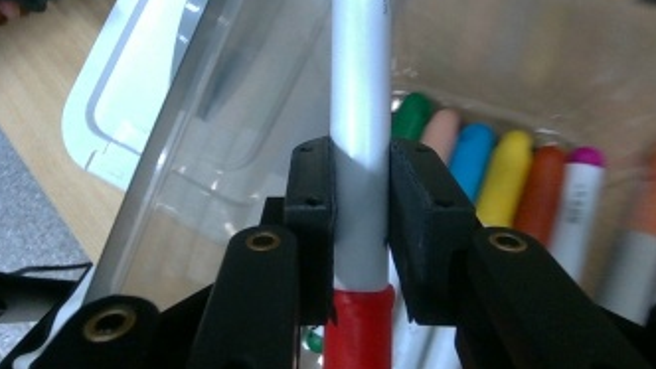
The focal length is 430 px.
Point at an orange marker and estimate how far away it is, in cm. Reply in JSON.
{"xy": [534, 220], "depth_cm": 19.2}
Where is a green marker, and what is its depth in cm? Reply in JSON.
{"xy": [411, 115], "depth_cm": 21.1}
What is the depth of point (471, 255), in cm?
7.1
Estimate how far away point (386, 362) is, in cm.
9.6
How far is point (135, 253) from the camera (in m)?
0.118
